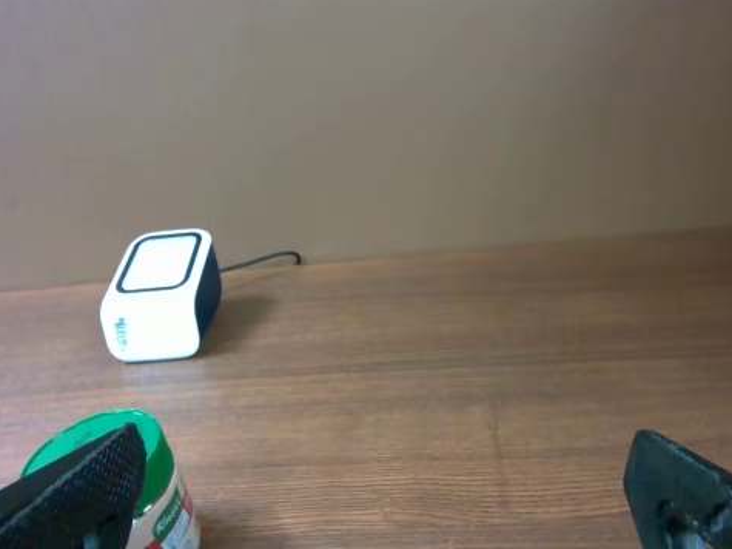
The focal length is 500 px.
Q: If a perception system reported the boxy white scanner's side relative to the gripper in the camera view without error, which side would it report, left or right?
(1) left
(2) right
A: (1) left
Q: Taking the gripper as zero, is the boxy white scanner's sideways error toward the camera's left or right?
(1) right
(2) left
A: (2) left
Q: Suppose the boxy white scanner were placed in the jar's spot. Would it appear smaller in the camera image than it does now?
(1) yes
(2) no
A: (2) no
Q: Pulled directly away from the camera, would the boxy white scanner lead the way ahead of the jar?
(1) yes
(2) no
A: (1) yes
